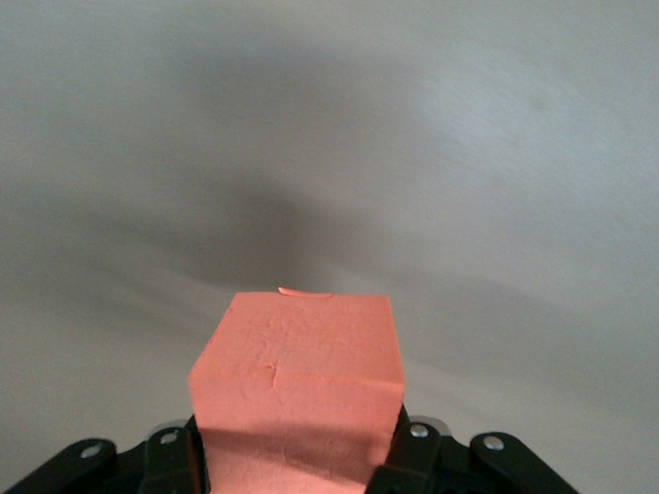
Now find how far the point at (566,28) is from the point at (203,329). I need it in centimetres.
=> 29.0 centimetres
Looking at this photo, what's the depth of the point at (159,432), in centimetres?
=> 11.4 centimetres
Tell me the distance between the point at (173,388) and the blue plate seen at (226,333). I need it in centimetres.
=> I'd need a view that shows the blue plate, and this one doesn't.
